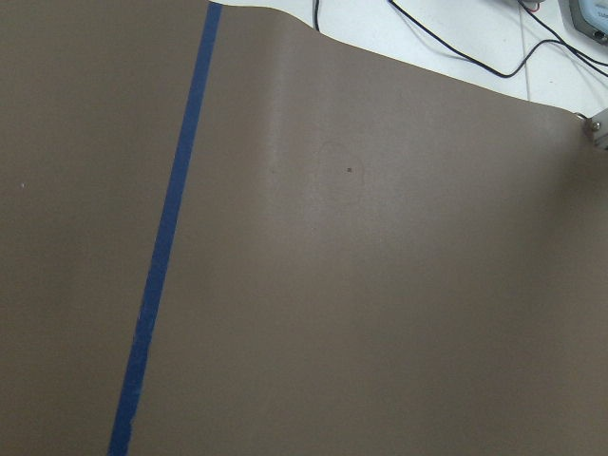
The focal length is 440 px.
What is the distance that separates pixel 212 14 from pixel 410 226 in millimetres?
222

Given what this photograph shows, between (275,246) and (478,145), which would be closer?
(275,246)

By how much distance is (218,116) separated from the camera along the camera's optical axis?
1.028 ft

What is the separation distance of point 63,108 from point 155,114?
0.183 feet

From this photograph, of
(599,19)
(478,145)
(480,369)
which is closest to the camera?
(480,369)

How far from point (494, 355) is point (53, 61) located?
1.203 ft

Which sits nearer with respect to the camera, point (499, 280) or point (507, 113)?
point (499, 280)

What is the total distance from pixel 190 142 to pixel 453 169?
0.21 meters

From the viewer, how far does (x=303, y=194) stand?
0.32 m

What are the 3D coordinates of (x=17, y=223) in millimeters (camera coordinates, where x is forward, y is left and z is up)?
(252, 164, 4)

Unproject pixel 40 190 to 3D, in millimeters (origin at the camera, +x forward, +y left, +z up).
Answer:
(262, 157, 24)

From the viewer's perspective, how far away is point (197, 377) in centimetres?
25.7

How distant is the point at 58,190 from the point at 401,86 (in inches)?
10.79

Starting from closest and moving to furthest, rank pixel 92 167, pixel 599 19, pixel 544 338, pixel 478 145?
pixel 92 167
pixel 544 338
pixel 478 145
pixel 599 19

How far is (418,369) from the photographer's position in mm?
302

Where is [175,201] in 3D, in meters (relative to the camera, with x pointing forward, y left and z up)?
(0.285, 0.083, 0.019)

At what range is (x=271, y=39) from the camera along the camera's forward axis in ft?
1.14

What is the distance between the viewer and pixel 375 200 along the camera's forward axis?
0.33 meters

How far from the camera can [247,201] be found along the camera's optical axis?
0.986 feet

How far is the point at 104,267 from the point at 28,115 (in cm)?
10.8

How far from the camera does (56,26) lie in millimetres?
296

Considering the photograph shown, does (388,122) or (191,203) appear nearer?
(191,203)

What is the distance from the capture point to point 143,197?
0.28 m
